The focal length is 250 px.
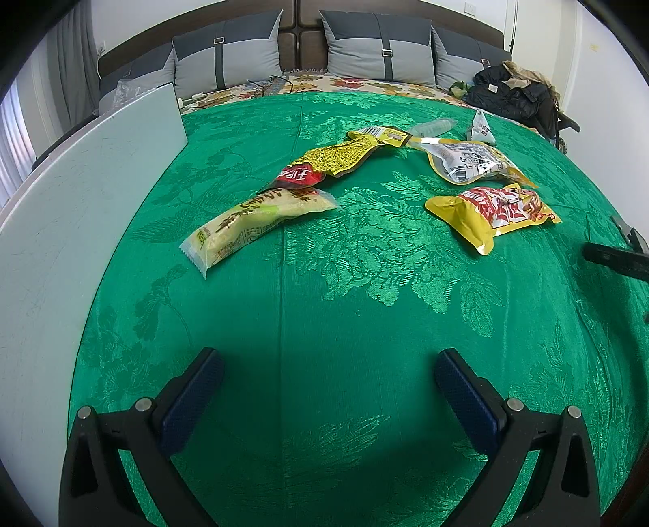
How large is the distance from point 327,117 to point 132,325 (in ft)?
1.112

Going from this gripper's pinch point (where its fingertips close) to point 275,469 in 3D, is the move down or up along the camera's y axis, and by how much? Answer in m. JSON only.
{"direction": "down", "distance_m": 0.047}

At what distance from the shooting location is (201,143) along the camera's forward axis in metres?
0.269

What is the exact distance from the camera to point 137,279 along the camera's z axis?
0.140 metres

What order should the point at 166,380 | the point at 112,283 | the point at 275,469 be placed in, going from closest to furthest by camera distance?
1. the point at 275,469
2. the point at 166,380
3. the point at 112,283

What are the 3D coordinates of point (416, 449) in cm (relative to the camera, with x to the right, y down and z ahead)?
(3.9, 7.5, 8.6)

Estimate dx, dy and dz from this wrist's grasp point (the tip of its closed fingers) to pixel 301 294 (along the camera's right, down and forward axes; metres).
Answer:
(-0.014, -0.026, 0.003)

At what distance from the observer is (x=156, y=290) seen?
13.4 cm

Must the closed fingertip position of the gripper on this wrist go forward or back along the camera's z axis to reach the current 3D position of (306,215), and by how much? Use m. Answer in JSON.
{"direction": "forward", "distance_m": 0.040}

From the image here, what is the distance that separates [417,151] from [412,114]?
0.165m

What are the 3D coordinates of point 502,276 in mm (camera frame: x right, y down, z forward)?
(119, -1, 140)

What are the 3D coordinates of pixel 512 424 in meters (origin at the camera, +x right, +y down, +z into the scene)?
(0.056, 0.045, 0.051)

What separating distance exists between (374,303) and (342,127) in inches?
9.88

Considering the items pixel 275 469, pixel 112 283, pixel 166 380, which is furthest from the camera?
pixel 112 283

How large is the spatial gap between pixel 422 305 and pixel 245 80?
1232 mm

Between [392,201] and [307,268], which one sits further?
[392,201]

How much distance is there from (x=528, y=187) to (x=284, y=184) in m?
0.257

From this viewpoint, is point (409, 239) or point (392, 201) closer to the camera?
point (409, 239)

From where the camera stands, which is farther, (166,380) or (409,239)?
(409,239)

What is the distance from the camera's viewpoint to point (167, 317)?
124mm

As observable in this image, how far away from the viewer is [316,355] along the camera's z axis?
0.375ft

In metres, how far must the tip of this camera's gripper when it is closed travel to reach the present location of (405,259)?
0.069

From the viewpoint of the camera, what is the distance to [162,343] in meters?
0.114

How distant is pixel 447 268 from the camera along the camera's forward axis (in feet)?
0.474

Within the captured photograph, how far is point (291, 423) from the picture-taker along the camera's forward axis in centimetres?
9.5

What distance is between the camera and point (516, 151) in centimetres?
28.9

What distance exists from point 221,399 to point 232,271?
75mm
